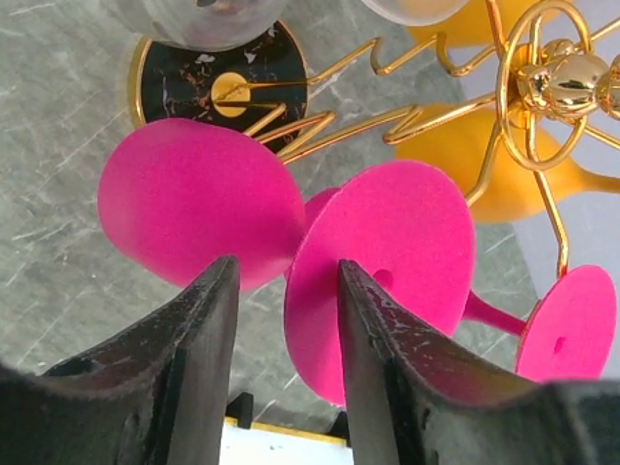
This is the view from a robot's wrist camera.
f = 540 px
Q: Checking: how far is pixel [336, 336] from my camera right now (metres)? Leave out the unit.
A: 0.155
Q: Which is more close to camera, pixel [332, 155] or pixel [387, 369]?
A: pixel [387, 369]
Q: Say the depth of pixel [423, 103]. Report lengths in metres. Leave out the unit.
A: 0.582
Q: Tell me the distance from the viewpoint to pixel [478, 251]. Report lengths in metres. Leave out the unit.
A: 0.698
